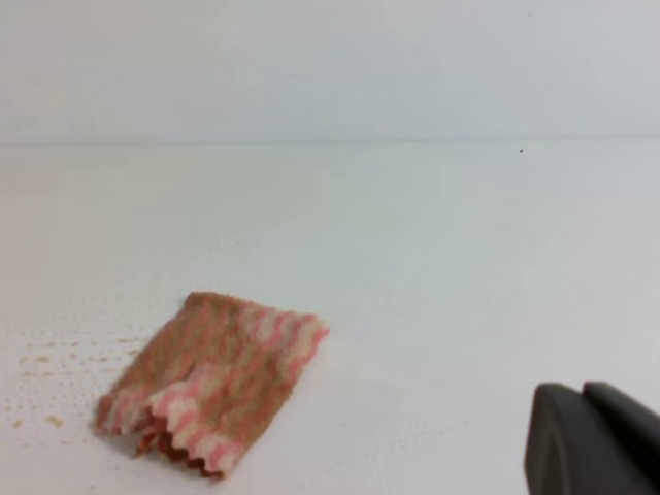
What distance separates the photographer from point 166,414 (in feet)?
1.08

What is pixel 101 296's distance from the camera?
1.434 ft

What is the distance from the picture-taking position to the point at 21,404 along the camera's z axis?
0.36 metres

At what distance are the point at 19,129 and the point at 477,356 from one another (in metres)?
0.52

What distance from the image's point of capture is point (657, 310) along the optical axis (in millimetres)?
463

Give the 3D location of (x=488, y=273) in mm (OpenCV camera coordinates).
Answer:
(131, 6, 485)

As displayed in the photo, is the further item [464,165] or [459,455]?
[464,165]

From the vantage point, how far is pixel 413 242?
1.686 ft

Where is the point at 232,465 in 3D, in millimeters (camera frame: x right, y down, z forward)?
(-45, 103, 326)

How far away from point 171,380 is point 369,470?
0.13 meters

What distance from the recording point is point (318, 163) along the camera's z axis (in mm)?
622

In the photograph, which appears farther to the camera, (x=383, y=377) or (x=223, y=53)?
(x=223, y=53)

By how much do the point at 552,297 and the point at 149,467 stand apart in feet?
1.00

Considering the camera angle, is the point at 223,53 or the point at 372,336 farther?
the point at 223,53

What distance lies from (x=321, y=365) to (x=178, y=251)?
162 millimetres

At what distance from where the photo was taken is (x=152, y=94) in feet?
2.12

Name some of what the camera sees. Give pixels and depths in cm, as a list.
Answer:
- rag (211, 380): 36.6 cm

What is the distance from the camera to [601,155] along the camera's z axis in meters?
0.67
